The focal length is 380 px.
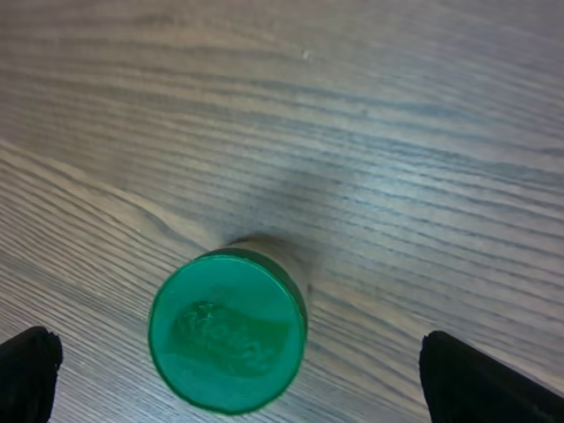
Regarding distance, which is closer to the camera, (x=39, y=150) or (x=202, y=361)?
(x=202, y=361)

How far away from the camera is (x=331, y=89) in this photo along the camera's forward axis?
0.234 m

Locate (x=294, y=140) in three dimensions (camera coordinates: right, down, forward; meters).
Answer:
(0.007, -0.043, 0.235)

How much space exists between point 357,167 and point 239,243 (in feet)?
0.279

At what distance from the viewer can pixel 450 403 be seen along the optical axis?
8.7 centimetres

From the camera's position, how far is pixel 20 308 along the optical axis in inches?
9.74

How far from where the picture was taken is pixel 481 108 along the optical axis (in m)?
0.227

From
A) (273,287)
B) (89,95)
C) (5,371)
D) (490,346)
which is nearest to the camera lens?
(5,371)

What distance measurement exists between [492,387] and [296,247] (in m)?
0.164

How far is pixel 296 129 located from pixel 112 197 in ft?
0.420

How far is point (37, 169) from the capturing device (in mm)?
247

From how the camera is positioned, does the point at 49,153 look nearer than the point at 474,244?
No

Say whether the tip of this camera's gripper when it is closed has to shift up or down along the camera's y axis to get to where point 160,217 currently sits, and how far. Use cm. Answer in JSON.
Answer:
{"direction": "up", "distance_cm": 3.0}

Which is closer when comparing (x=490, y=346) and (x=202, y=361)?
(x=202, y=361)

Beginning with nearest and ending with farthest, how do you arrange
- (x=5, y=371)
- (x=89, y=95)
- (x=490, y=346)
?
(x=5, y=371) → (x=490, y=346) → (x=89, y=95)

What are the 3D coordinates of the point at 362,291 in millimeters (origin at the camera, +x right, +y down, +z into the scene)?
(47, 48, 230)

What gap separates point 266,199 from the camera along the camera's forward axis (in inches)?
9.27

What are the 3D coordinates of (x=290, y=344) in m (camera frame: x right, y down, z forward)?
(0.003, 0.052, 0.150)

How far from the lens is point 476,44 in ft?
0.750

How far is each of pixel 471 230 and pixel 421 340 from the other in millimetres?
69

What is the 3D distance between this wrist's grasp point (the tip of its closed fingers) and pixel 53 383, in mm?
46

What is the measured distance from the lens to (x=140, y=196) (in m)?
0.241

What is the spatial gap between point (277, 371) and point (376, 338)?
3.85 inches

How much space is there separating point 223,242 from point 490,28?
19.9 cm

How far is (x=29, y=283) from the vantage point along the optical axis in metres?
0.247

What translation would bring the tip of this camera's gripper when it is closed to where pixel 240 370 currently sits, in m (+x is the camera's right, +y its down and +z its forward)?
(-0.008, 0.029, 0.057)

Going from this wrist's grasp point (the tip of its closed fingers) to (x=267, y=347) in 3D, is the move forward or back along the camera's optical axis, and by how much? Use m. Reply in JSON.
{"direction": "forward", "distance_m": 0.056}
